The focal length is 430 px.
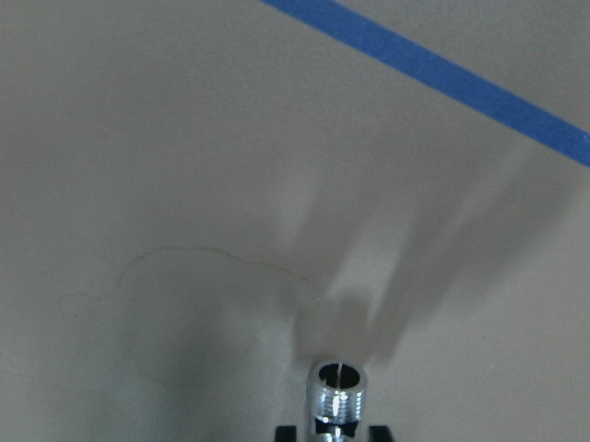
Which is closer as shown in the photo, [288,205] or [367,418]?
[288,205]

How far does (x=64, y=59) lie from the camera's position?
147mm

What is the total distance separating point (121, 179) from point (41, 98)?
0.039 metres

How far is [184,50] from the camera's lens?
0.477ft

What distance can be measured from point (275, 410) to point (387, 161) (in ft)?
0.393

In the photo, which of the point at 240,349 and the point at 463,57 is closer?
the point at 463,57

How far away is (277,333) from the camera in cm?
17.8

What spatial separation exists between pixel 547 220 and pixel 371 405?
107 mm

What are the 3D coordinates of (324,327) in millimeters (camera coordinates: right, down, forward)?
(12, 45, 177)

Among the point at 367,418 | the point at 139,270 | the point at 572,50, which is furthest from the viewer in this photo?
the point at 367,418

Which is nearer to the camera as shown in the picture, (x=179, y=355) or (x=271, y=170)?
(x=271, y=170)

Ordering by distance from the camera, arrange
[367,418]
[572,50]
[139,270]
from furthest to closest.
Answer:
[367,418] > [139,270] > [572,50]

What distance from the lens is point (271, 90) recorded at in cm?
14.9

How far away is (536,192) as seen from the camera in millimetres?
158

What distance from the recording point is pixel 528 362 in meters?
0.181

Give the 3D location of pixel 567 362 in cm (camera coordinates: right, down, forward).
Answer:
(11.6, 6.1, 18.0)

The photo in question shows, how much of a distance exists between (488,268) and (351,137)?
0.248 ft

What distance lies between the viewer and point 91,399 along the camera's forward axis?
7.49 inches

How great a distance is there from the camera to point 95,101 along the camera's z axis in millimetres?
151

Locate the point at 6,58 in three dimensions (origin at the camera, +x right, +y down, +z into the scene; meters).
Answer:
(-0.100, -0.056, 0.147)

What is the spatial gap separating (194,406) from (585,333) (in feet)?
0.559

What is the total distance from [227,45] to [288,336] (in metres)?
0.116

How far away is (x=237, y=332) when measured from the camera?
0.179 meters
